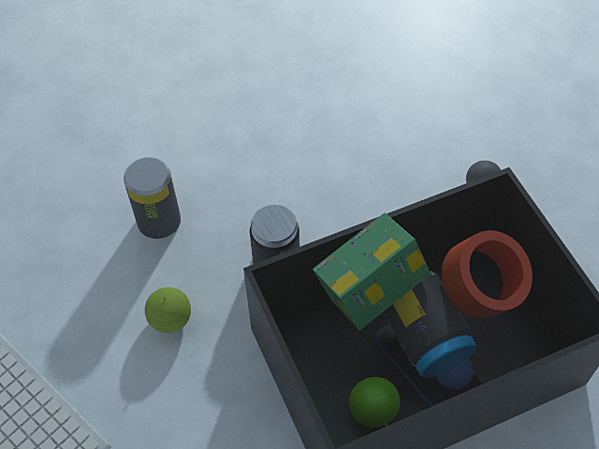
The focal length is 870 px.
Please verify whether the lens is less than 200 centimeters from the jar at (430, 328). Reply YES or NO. YES
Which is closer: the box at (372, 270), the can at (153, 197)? box
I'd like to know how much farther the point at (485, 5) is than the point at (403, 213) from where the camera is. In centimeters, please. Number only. 44.2
